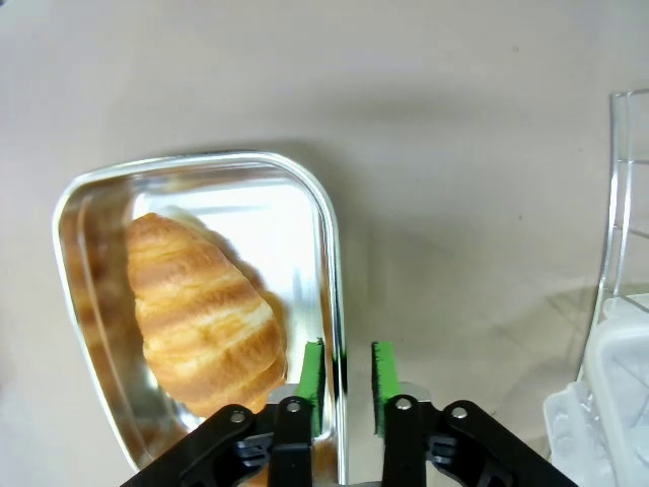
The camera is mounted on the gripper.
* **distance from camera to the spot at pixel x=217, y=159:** 14.4cm
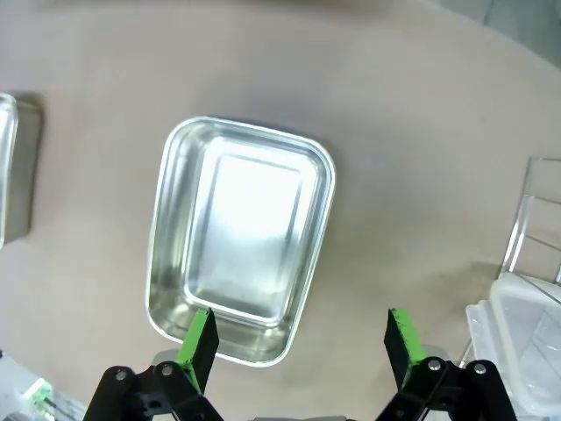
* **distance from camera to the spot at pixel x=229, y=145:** 26.7cm
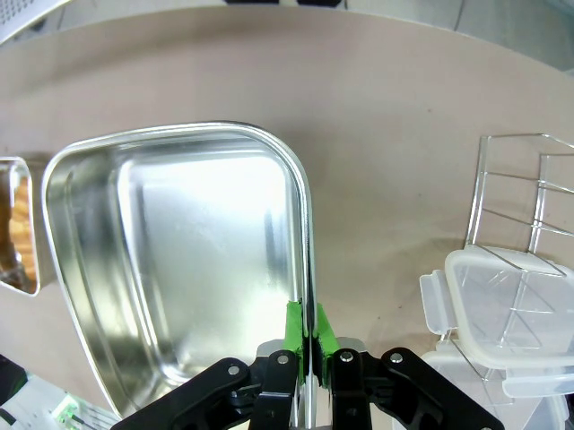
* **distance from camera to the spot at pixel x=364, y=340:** 34.7cm
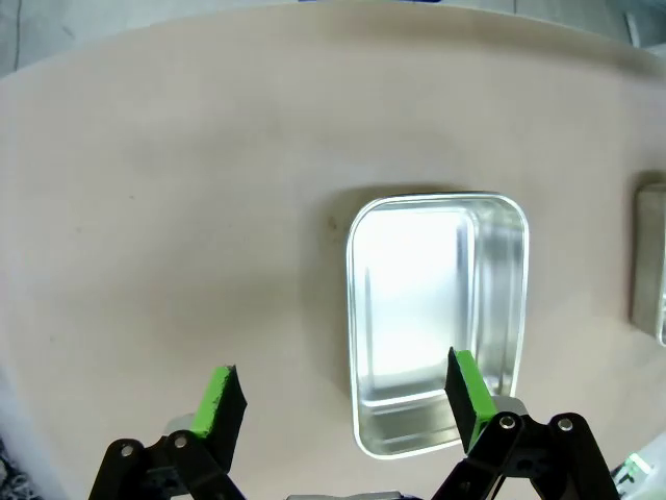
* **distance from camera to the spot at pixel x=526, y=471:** 8.7cm
